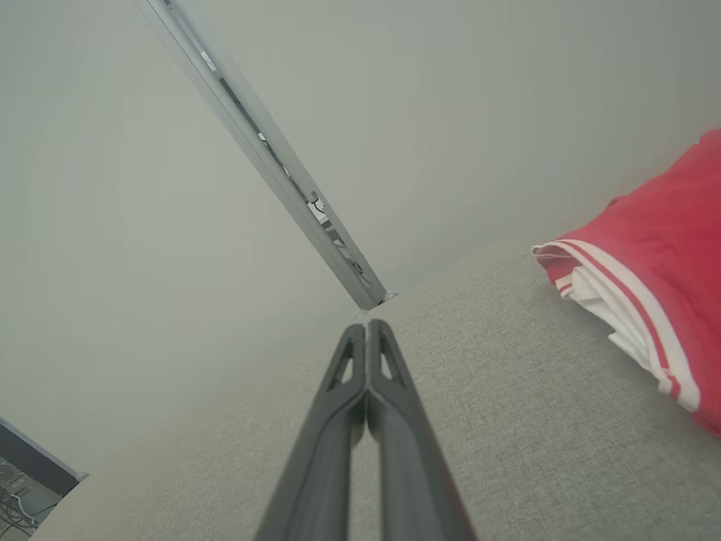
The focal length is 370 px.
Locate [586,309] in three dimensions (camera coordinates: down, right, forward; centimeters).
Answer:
(2.9, 16.4, 26.7)

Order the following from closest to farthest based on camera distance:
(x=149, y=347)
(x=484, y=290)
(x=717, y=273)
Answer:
1. (x=717, y=273)
2. (x=484, y=290)
3. (x=149, y=347)

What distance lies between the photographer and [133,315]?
792 millimetres

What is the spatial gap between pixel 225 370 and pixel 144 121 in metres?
0.539

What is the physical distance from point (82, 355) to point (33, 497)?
0.836 meters

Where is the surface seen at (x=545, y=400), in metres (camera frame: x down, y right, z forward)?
(0.080, 0.114, 0.227)

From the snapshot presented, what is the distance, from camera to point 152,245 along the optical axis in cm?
73.2

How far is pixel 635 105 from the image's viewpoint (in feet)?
2.053

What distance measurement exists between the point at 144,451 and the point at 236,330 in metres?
0.317

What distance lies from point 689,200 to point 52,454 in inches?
53.46

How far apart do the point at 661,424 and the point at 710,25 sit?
748 mm

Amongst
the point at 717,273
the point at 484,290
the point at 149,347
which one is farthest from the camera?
the point at 149,347

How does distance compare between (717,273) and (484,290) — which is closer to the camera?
(717,273)

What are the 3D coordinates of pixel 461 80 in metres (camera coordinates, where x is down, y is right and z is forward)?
(-0.321, 0.170, 0.618)

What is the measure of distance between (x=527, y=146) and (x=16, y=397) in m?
1.275

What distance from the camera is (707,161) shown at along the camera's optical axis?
24.1 cm

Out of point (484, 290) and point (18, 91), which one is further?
point (18, 91)

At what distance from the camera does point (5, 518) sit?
1202mm

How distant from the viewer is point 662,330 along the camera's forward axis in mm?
189

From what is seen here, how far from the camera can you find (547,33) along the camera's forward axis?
0.585 metres

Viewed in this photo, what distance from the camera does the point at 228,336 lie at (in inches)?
32.08

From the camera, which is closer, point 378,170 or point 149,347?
point 378,170

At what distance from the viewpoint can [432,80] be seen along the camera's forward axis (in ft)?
2.031
